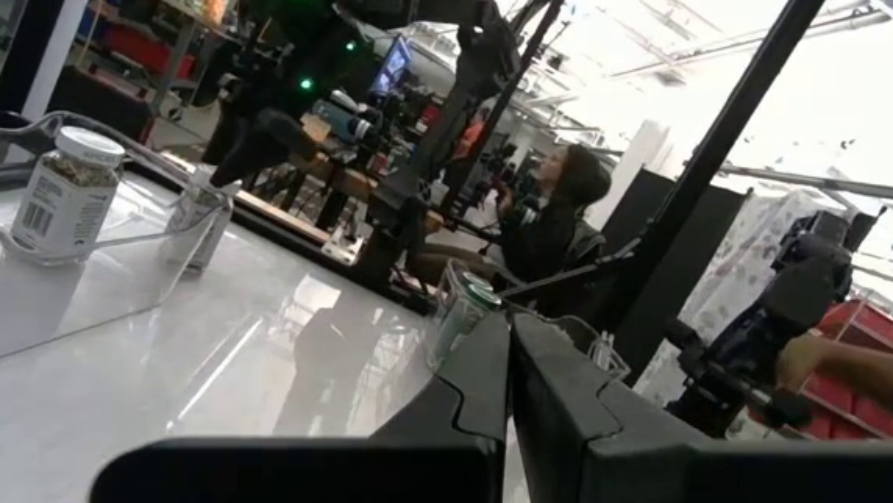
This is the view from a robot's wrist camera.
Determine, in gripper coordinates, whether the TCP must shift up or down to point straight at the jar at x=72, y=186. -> down
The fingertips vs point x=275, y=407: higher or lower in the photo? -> higher
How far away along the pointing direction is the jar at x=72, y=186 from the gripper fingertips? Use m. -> 0.302 metres
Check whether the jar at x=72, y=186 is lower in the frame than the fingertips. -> no
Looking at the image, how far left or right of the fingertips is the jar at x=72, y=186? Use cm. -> left 33.1 centimetres
